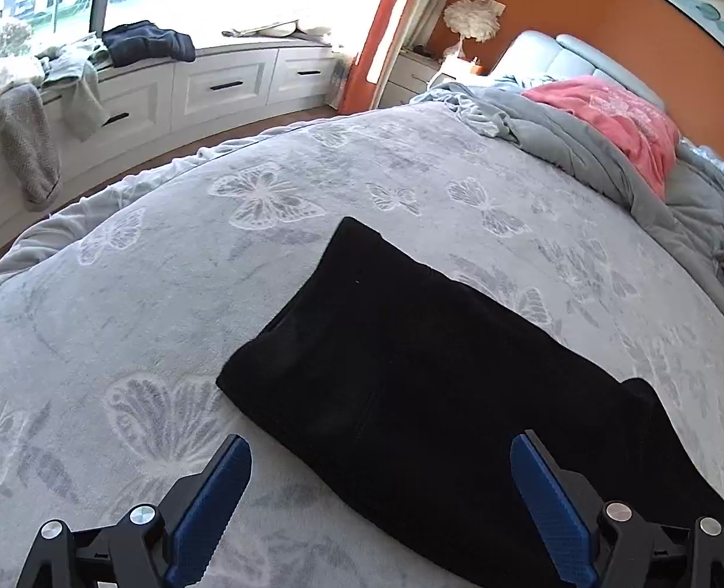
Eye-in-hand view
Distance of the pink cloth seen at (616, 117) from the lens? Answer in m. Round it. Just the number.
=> 0.90
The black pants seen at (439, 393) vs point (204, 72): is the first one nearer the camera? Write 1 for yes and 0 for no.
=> 1
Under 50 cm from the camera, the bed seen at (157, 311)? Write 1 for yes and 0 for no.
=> 1
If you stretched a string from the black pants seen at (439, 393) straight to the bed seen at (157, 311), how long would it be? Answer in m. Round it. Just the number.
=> 0.20
